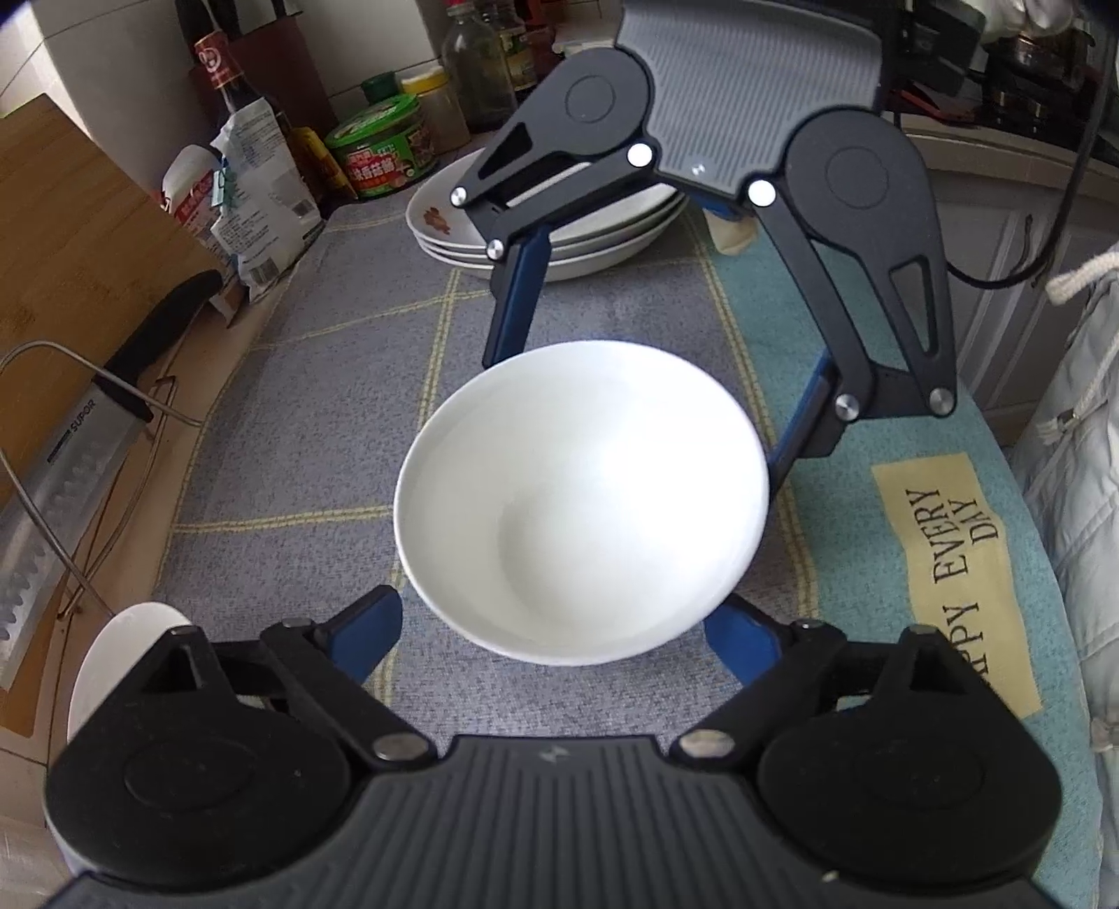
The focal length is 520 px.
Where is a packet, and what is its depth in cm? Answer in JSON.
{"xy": [259, 203], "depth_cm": 35.9}
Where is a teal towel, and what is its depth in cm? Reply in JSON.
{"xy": [966, 532], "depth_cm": 16.3}
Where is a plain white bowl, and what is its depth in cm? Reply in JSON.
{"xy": [581, 504], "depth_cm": 16.8}
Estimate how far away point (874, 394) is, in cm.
12.2
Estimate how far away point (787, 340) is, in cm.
24.5
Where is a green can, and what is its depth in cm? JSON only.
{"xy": [382, 144], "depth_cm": 40.8}
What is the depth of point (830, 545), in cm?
18.0
